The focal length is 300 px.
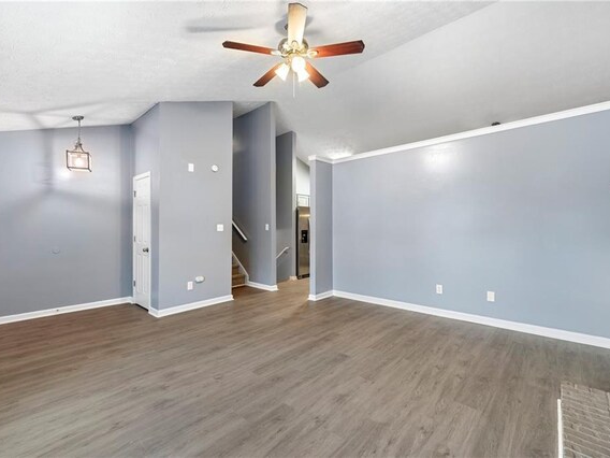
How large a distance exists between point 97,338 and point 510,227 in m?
5.06

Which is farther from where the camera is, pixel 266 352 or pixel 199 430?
pixel 266 352

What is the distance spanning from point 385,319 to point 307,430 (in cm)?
242

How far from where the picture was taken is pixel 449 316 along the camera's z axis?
4109mm

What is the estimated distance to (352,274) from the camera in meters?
5.15

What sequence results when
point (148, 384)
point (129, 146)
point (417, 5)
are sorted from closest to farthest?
point (148, 384)
point (417, 5)
point (129, 146)

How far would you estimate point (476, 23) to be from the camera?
3.66 m

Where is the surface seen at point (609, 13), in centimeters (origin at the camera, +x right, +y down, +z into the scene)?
(336, -238, 335)

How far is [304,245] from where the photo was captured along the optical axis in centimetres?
764

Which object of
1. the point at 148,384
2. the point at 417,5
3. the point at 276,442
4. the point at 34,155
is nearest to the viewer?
the point at 276,442

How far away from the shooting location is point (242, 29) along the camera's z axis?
9.39 ft

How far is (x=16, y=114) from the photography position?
11.6 feet

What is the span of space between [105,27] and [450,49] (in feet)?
13.7

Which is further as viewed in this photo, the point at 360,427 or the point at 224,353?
the point at 224,353

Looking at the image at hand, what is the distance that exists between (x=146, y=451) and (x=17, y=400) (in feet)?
4.29

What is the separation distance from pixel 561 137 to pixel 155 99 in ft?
16.5

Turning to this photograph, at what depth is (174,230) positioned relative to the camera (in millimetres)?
4393

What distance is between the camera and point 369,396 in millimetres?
2246

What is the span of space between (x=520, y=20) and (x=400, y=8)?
5.73 ft

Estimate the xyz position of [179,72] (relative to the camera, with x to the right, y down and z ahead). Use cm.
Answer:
(-147, -183, 345)

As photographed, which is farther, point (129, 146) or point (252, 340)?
point (129, 146)

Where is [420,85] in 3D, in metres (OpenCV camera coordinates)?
(1.93, -2.41, 5.03)

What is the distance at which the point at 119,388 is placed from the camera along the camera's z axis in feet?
7.62
